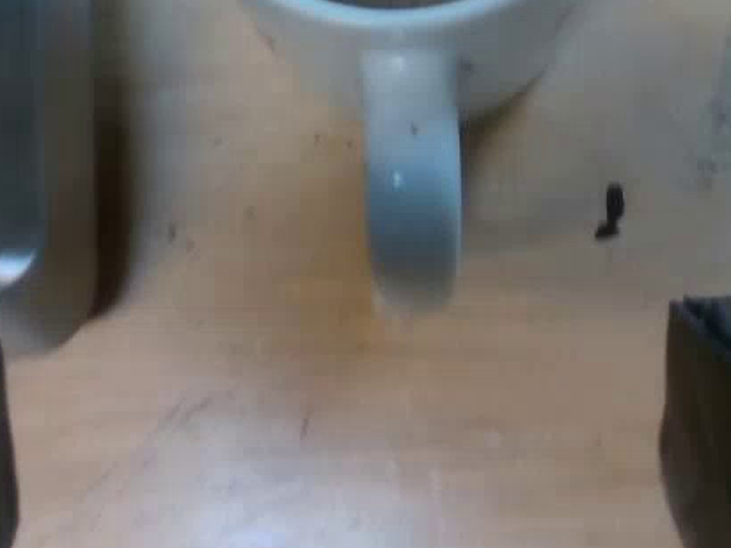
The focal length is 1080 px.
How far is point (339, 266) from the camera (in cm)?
26.0
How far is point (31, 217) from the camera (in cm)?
21.7
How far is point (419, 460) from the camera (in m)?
0.25
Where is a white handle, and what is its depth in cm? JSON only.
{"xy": [408, 86], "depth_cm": 18.3}
